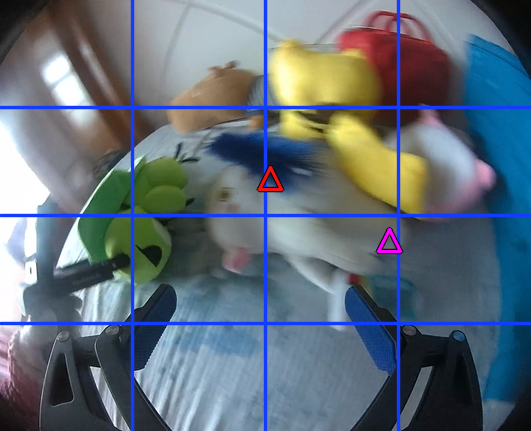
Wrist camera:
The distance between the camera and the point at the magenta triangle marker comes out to 186 mm.
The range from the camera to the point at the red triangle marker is 208 mm.
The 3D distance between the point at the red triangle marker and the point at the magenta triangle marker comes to 143 mm.
